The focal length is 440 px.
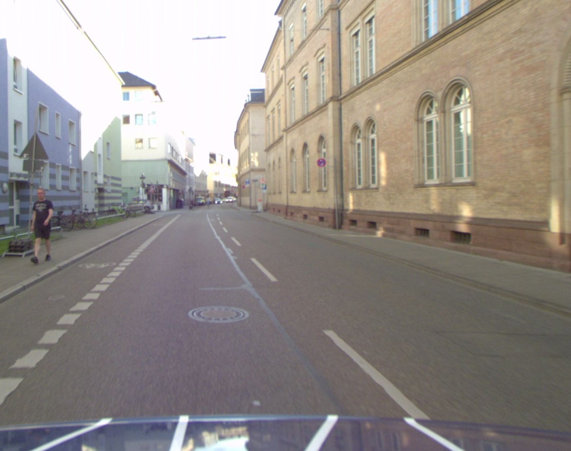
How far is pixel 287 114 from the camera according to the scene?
96.0ft

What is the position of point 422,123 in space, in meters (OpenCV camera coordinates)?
(3.91, -3.14, 14.53)

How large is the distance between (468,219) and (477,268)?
2340mm

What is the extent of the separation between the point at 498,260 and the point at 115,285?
27.8 ft

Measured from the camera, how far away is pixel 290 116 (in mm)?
28658

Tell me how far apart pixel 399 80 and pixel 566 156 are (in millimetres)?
7070

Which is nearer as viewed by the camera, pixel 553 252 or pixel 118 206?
pixel 553 252

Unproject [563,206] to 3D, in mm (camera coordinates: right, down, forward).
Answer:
(4958, -416, 9656)

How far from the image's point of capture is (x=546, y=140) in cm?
1004

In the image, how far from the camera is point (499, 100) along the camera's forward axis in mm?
11151

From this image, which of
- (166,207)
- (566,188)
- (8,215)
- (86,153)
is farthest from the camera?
(166,207)

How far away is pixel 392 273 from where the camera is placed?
32.9ft

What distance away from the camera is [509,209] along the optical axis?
437 inches

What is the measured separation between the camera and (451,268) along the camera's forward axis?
1045cm

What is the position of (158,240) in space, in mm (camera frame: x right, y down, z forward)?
(-5043, 606, 16489)

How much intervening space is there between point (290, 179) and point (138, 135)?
97.1 ft

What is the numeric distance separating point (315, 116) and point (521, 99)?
13.7m

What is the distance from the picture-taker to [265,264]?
10337mm

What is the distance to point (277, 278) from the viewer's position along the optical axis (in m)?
8.77

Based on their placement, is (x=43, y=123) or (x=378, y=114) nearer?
(x=378, y=114)

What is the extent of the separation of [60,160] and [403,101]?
54.4ft

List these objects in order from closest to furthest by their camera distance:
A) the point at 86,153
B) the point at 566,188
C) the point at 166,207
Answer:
the point at 566,188, the point at 86,153, the point at 166,207

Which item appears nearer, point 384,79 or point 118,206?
point 384,79
